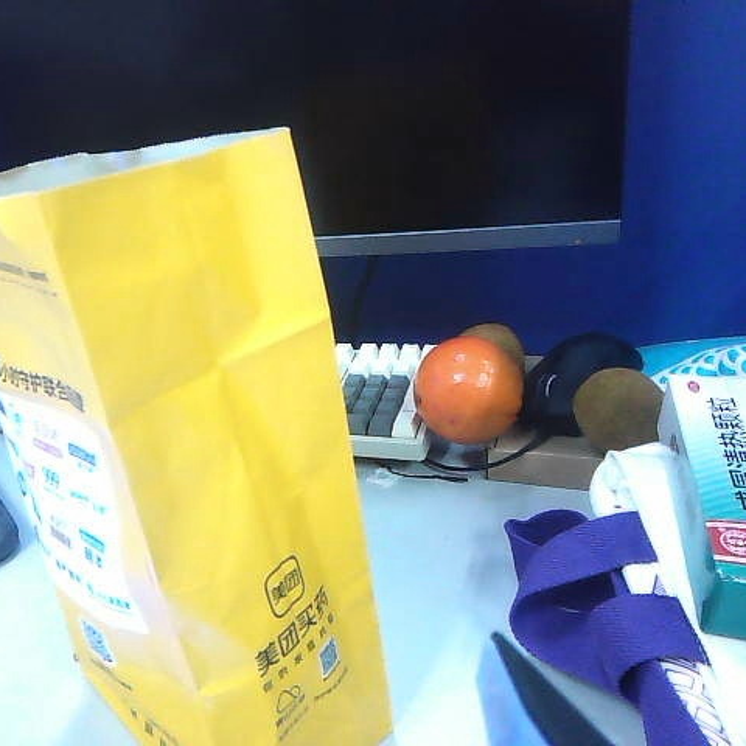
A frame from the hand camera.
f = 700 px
Prompt: how far away is the orange fruit at (470, 381) from the bag at (137, 296)
A: 21.5cm
B: 34.0cm
C: 13.7cm
D: 8.7cm
Response: B: 34.0cm

Prompt: For the orange fruit at (470, 381), is its width over 20cm?
A: No
B: Yes
Response: A: No

Prompt: What is the distance between the camera and the bag?
A: 21.2cm
B: 10.5cm
C: 14.9cm
D: 7.4cm
Response: A: 21.2cm

